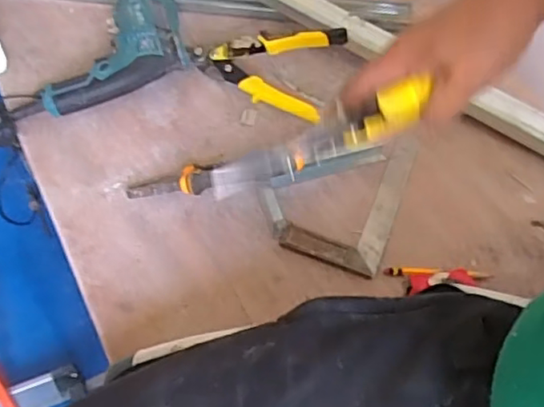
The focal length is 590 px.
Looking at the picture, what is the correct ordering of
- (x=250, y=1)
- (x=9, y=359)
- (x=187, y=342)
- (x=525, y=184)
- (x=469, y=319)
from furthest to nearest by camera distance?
(x=9, y=359), (x=250, y=1), (x=525, y=184), (x=187, y=342), (x=469, y=319)

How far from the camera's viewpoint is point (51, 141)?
2.243 feet

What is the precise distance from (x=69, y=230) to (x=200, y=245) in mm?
143

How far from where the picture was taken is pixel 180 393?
42.9cm

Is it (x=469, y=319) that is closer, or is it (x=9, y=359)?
(x=469, y=319)

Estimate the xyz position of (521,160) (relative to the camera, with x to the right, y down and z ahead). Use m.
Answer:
(0.289, -0.050, 0.693)

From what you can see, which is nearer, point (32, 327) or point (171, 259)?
point (171, 259)

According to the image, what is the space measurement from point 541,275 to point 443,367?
0.279 m

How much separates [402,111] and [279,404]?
0.747 feet

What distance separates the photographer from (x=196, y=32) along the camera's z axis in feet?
2.643

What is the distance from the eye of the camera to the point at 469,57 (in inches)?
16.20

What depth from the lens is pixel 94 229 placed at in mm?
621

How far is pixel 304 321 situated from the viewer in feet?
1.491

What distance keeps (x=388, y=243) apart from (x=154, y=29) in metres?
0.379

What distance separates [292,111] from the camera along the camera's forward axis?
2.361ft

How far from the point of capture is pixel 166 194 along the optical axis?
647 millimetres

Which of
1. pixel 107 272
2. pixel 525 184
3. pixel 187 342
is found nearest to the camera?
pixel 187 342

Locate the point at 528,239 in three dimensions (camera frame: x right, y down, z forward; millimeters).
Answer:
(275, 39, 646)

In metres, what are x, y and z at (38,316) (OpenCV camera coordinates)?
(-0.506, 0.245, 1.265)

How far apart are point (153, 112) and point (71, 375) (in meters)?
0.667

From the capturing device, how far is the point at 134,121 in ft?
2.321

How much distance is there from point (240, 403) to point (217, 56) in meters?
0.476
